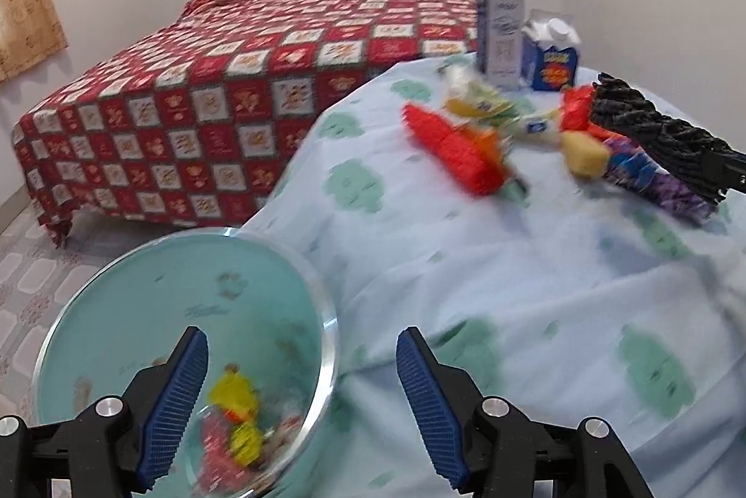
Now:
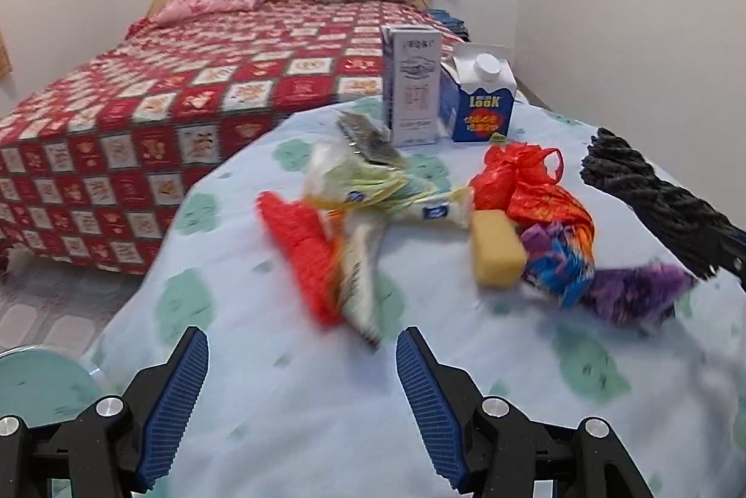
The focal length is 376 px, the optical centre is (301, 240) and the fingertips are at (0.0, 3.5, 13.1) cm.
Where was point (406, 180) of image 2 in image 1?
[512, 102]
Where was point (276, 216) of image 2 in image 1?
[422, 119]
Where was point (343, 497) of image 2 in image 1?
[527, 299]
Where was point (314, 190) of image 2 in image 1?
[458, 95]
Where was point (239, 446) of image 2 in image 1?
[439, 267]
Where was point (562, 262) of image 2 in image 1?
[634, 155]
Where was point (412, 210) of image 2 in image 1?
[519, 124]
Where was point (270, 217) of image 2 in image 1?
[416, 121]
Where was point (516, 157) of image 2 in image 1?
[588, 95]
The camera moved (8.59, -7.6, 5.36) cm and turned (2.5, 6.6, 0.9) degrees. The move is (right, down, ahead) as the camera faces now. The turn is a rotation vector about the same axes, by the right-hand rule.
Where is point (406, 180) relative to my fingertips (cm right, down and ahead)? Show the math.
Match in image 1: (512, 102)
Lens distortion: too large to triangulate
Estimated depth ≈ 27.7 cm
Right of the camera ≈ 8.0 cm
Down from the camera ≈ -4.6 cm
Offset = (right, down, depth) - fingertips = (8.0, -4.6, 27.7) - (0.0, 3.5, 13.1) = (8.0, -8.1, 14.6) cm
Between the fingers? no
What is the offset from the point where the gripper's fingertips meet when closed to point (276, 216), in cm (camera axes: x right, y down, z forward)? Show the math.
Match in image 1: (422, 119)
Lens distortion: too large to triangulate
Estimated depth ≈ 26.5 cm
Right of the camera = (x - centre x) · depth / focal length = (276 - 301) · 26.5 / 376 = -1.8 cm
Down from the camera = (y - centre y) · depth / focal length = (216 - 240) · 26.5 / 376 = -1.7 cm
Offset = (right, down, depth) - fingertips = (-1.8, -1.7, 26.5) - (0.0, 3.5, 13.1) = (-1.8, -5.2, 13.4) cm
Between the fingers? no
